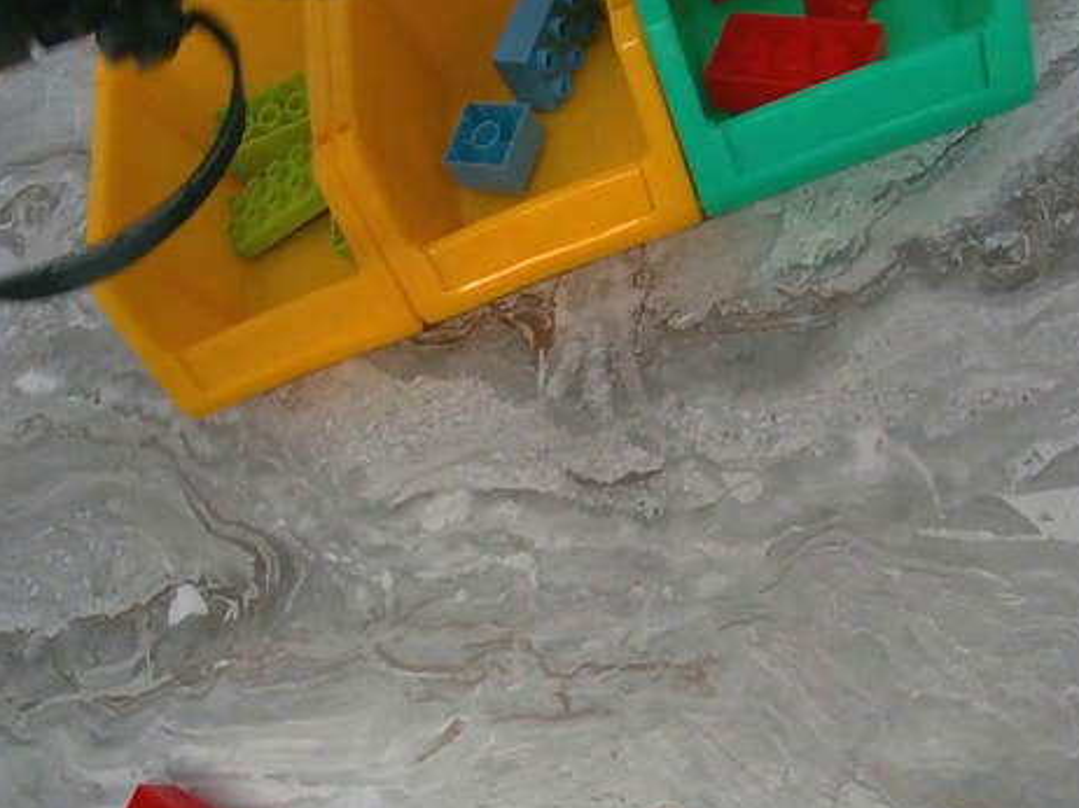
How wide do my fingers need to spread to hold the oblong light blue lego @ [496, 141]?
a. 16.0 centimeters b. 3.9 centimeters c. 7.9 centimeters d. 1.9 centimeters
b
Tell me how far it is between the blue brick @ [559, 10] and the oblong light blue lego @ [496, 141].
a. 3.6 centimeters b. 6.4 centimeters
b
